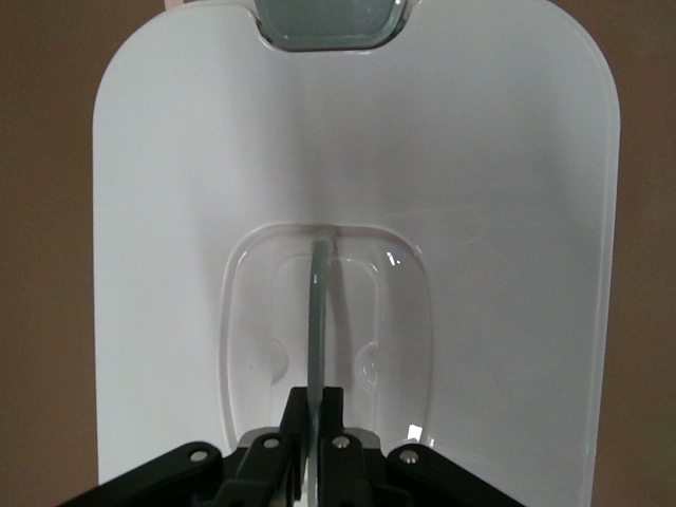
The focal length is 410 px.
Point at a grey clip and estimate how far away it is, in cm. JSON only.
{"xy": [326, 21], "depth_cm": 17.7}
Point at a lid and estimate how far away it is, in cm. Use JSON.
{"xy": [507, 211], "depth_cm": 18.4}
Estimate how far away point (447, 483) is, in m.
0.099
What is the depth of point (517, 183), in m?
0.181
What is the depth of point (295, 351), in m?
0.193
